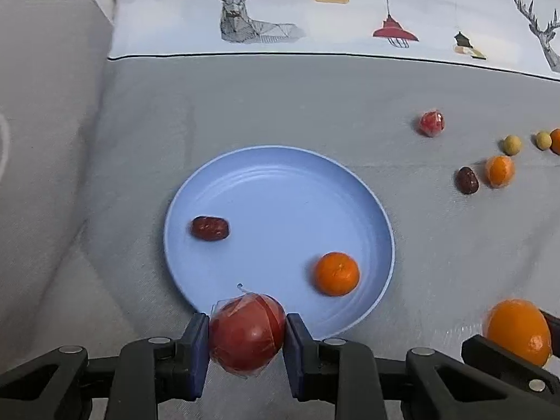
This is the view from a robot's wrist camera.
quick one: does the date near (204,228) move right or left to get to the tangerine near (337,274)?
right
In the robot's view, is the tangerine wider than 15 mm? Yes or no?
yes
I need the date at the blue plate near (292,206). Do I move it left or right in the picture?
right
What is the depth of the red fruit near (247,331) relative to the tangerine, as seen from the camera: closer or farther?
closer
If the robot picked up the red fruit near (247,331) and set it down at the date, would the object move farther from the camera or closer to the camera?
farther
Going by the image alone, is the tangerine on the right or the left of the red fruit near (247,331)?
right
